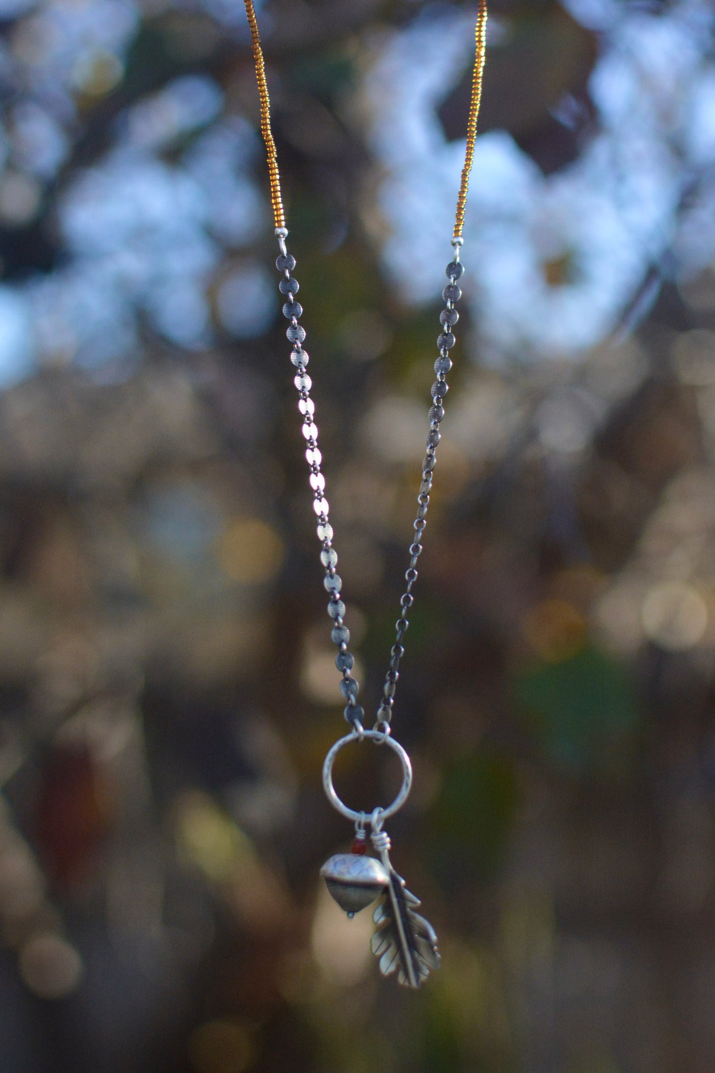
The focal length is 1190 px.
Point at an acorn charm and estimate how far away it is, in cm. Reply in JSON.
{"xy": [354, 880], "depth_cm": 23.2}
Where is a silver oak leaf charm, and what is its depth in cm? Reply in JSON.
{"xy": [402, 928], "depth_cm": 24.0}
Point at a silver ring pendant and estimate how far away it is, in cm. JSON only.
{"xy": [383, 742], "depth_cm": 25.8}
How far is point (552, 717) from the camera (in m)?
0.337
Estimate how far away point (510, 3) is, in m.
0.328
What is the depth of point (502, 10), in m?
0.331
